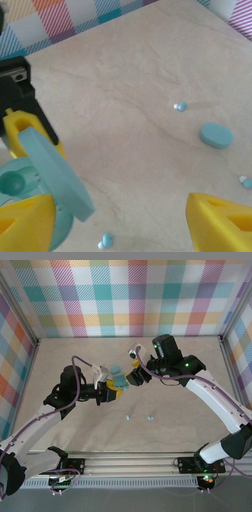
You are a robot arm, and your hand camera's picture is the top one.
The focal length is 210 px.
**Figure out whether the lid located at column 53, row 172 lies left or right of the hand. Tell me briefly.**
Confirmed: left.

